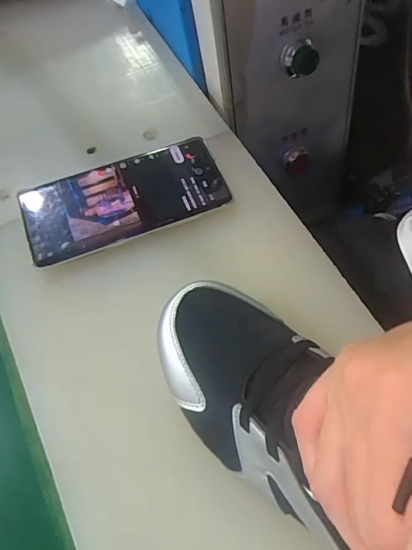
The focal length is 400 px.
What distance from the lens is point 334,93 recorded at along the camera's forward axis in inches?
17.07

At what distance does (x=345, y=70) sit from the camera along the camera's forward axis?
41.9 cm

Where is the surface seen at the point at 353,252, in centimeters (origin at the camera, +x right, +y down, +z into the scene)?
(13.7, -2.1, 36.8)

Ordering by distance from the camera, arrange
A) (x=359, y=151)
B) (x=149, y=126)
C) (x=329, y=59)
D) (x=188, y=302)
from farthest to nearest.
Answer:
1. (x=359, y=151)
2. (x=329, y=59)
3. (x=149, y=126)
4. (x=188, y=302)

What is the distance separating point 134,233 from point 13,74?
9.74 inches

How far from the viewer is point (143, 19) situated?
428mm

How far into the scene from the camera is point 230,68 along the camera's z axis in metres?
0.37

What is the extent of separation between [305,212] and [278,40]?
234 millimetres

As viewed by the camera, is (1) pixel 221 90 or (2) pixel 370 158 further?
(2) pixel 370 158

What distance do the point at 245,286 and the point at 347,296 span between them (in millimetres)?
74

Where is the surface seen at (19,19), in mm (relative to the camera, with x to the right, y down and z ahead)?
(-208, -285, 442)

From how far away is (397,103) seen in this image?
475mm

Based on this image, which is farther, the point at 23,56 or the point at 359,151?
the point at 359,151

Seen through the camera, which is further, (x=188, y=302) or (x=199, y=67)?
(x=199, y=67)

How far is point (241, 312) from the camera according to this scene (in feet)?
0.79

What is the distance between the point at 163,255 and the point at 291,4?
0.839 ft

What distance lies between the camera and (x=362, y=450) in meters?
0.13

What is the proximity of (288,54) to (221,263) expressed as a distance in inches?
8.87

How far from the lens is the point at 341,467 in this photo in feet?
0.47

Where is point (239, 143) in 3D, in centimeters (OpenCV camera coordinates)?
(2.9, -11.7, 35.1)

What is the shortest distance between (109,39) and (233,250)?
28.1 centimetres

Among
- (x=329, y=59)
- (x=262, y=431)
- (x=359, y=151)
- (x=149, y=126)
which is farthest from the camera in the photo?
(x=359, y=151)

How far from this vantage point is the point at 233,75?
0.38 meters
